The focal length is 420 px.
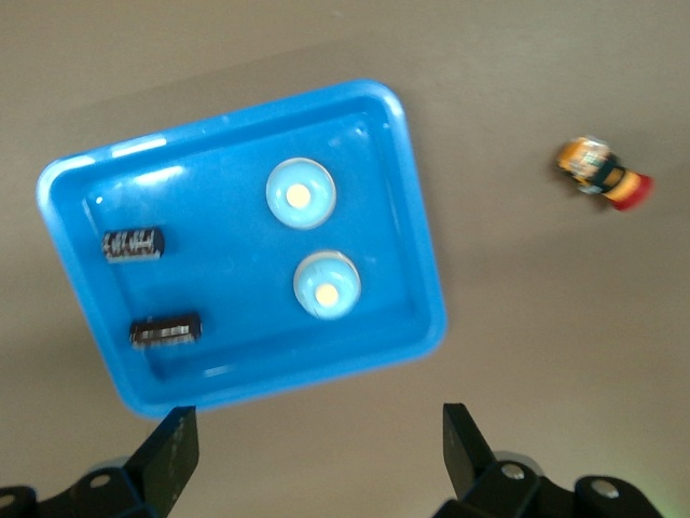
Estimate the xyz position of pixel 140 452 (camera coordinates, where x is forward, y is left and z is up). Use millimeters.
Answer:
(117, 58, -54)

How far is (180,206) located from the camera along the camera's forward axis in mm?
400

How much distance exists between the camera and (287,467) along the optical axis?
477mm

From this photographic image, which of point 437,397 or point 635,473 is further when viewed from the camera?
point 635,473

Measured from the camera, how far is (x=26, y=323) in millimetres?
426

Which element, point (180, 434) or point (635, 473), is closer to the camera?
point (180, 434)

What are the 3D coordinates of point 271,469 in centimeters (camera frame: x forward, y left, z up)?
(47.8, 8.8, -24.1)

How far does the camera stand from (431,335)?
409 millimetres

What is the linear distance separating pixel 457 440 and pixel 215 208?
0.34 metres

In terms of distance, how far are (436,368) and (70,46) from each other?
0.47 metres

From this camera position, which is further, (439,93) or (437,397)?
(437,397)

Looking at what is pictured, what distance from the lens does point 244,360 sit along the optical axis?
1.446 feet

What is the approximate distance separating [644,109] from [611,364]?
26.6cm

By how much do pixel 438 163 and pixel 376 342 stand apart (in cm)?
18.9

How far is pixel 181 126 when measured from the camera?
0.35 m

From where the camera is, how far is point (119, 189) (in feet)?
1.29

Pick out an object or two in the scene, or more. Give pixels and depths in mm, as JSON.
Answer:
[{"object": "capacitors", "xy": [134, 243], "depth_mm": 383}, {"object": "tray", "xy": [423, 270], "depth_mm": 392}, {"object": "bells", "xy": [301, 193], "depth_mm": 360}]

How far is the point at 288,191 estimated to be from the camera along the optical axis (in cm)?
36.0
